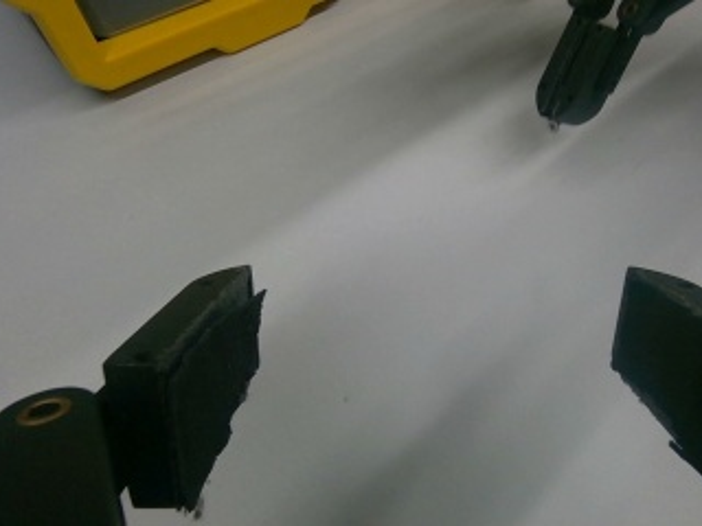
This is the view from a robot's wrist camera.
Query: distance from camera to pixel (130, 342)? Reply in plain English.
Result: I'd say 2.9 inches.
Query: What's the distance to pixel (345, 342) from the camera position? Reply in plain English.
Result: Approximately 7.4 inches.
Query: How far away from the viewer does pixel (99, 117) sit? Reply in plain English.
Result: Around 10.2 inches.
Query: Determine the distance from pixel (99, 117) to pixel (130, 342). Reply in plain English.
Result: About 9.0 inches.
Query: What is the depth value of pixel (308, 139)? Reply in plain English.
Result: Roughly 9.7 inches from the viewpoint.
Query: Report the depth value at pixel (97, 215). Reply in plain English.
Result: Around 8.9 inches.
